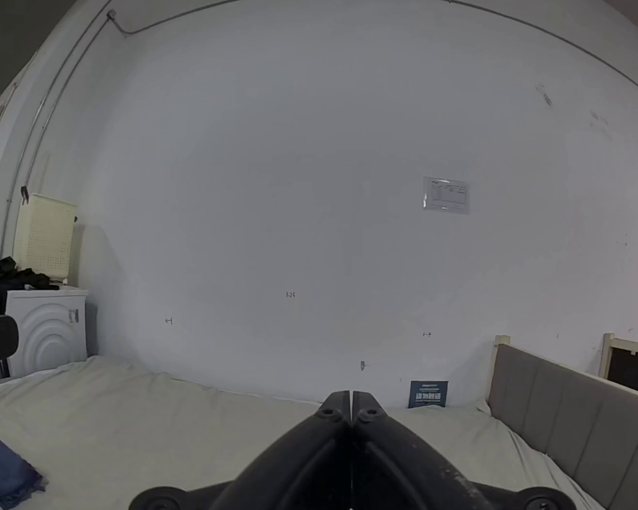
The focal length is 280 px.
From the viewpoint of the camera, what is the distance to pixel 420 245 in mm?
1147

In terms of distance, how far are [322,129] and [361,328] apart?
37.66 inches

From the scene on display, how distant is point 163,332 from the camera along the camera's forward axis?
1.27 meters

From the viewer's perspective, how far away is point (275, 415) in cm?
92.3

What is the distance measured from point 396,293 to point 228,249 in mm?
791

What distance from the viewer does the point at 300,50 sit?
135.2 cm

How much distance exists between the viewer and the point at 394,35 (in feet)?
4.23

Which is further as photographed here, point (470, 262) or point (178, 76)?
point (178, 76)

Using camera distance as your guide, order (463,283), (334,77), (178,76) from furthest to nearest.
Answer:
(178,76) → (334,77) → (463,283)

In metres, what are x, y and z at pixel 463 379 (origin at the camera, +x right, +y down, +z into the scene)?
(0.644, 0.563, 1.039)

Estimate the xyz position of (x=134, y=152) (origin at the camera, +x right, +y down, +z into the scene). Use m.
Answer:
(-1.181, -0.654, 1.443)

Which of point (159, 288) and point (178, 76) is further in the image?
point (178, 76)

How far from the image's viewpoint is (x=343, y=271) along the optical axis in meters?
1.18

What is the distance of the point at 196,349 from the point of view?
4.037 ft

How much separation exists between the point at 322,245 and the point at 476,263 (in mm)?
700

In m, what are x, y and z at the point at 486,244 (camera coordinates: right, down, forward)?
(0.763, -0.058, 1.102)

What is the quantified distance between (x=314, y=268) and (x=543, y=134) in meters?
1.48

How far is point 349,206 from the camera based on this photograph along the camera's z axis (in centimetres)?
121.1

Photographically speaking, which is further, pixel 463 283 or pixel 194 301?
pixel 194 301

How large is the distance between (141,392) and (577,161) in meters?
2.50

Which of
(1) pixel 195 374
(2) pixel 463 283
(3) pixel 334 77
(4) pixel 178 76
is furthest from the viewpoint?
(4) pixel 178 76

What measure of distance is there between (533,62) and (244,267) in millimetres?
2209

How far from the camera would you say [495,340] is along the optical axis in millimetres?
996
